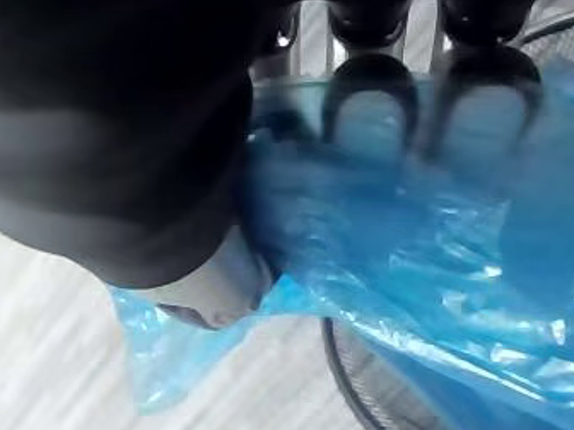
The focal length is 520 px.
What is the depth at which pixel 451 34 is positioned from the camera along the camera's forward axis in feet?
0.393

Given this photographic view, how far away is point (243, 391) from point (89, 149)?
767 mm

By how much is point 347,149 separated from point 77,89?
0.218ft

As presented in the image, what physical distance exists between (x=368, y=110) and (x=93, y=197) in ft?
0.215

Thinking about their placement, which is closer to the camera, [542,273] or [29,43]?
[29,43]

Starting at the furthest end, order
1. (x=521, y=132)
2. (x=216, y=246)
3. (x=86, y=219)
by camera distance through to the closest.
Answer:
1. (x=521, y=132)
2. (x=216, y=246)
3. (x=86, y=219)

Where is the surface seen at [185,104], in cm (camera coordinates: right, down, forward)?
(-1.2, -1.3, 6.4)

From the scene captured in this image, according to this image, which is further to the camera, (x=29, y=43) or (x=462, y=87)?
(x=462, y=87)

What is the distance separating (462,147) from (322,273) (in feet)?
0.144

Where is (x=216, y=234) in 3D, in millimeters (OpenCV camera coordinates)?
(-13, 4, 98)

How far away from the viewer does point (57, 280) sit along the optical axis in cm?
147.4

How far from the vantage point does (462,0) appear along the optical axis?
8.9 cm

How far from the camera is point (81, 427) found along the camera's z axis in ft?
3.554

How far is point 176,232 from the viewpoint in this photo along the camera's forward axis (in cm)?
8.7

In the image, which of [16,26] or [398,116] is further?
[398,116]

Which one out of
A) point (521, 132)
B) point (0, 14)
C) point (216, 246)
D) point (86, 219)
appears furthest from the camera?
point (521, 132)

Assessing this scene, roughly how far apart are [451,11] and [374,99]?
2.2 cm

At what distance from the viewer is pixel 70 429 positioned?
3.633 ft

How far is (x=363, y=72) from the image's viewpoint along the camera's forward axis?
0.382 ft

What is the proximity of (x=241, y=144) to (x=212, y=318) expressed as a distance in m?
0.044

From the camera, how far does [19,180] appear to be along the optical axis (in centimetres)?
6.1

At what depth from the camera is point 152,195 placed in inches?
2.88

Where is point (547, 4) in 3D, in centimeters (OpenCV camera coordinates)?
(31.0, -25.1, 63.5)
